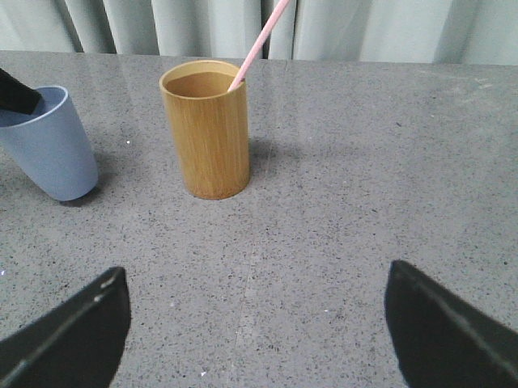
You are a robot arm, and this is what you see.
Would pulling the bamboo cup at (207, 117) toward the blue cup at (47, 143) mean dragging it to the left in the image?
yes

Splitting the photo down the middle, which half would be wrong to throw away if the blue cup at (47, 143) is needed, right or left?
left

